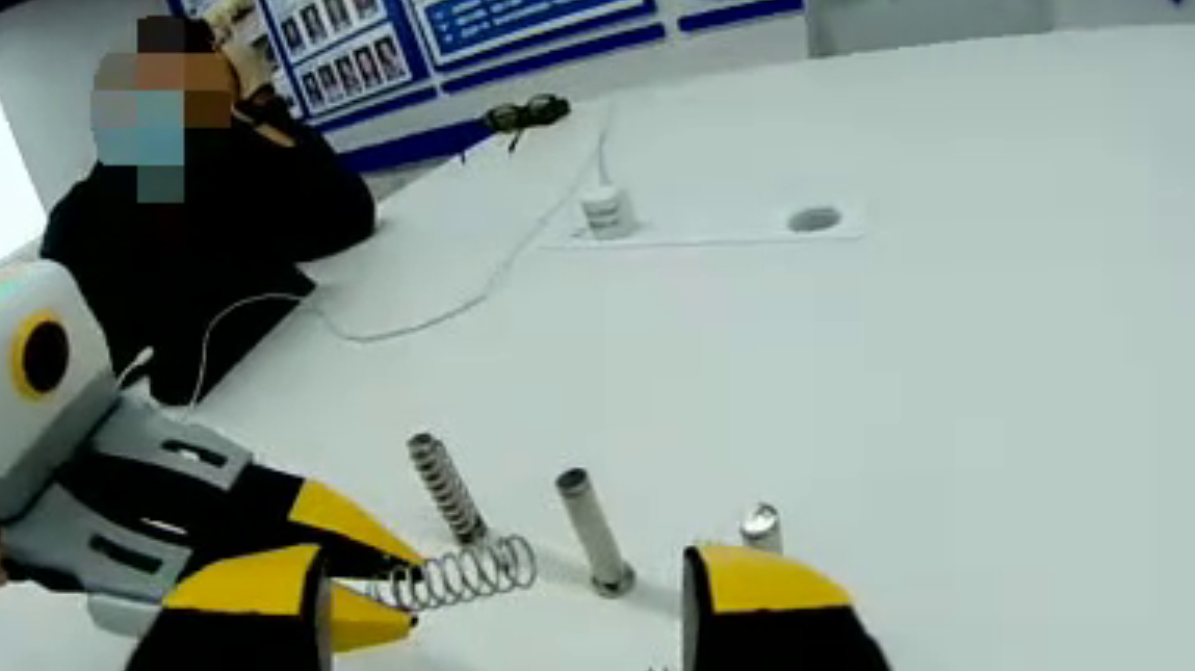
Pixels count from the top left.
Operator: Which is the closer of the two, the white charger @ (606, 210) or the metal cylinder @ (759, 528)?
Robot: Looking at the white charger @ (606, 210) and the metal cylinder @ (759, 528), the camera sits closer to the metal cylinder.
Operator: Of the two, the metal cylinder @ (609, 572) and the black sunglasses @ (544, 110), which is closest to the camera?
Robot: Between the black sunglasses @ (544, 110) and the metal cylinder @ (609, 572), the nearer to the camera turns out to be the metal cylinder.
